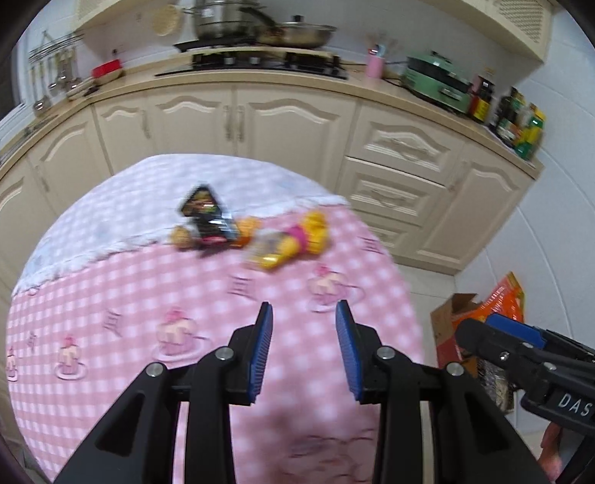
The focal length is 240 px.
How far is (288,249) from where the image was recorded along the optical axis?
0.757ft

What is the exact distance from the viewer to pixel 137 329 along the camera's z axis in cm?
17.4

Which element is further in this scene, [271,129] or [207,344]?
[271,129]

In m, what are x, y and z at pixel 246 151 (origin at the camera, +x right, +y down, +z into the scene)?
(-0.192, -0.339, 0.821)

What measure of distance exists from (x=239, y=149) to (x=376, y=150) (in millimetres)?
495

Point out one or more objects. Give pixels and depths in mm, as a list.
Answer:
- counter (262, 77): 597 mm

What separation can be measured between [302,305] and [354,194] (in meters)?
0.747

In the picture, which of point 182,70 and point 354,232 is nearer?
point 354,232

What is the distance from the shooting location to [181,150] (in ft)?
2.781

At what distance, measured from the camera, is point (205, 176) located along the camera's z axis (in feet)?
1.071

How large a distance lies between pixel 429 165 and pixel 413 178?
8.1cm

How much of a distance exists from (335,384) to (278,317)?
78 millimetres

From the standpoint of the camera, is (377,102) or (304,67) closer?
(377,102)

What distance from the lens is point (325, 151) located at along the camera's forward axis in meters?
0.774

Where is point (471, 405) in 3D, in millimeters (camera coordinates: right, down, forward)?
(56, 52, 45)

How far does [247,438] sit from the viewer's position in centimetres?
13.0

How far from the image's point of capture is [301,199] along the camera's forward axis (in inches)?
12.03

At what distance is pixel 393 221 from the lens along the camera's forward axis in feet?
3.110
